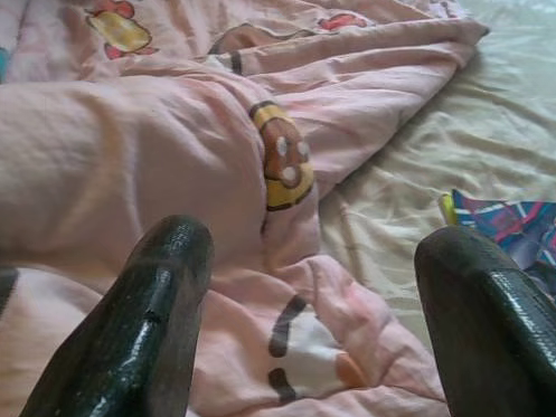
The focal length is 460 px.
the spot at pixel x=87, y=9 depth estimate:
547mm
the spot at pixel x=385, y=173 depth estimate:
415mm
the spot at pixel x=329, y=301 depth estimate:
289mm
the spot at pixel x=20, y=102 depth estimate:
210mm
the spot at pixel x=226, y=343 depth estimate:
252mm
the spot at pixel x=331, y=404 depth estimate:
242mm
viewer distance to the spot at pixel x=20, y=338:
163mm
